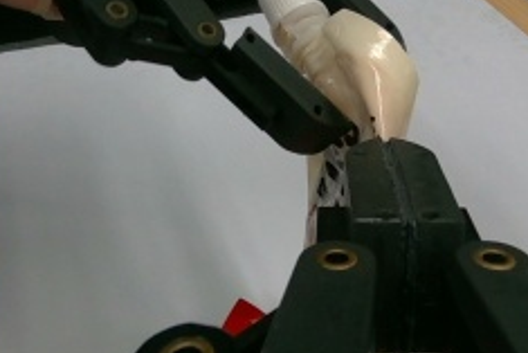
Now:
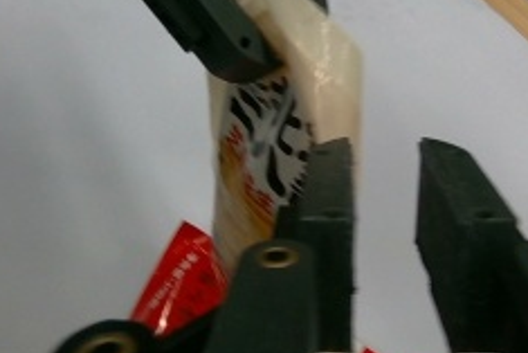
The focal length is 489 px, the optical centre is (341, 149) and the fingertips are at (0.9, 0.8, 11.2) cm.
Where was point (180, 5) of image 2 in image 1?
[255, 87]
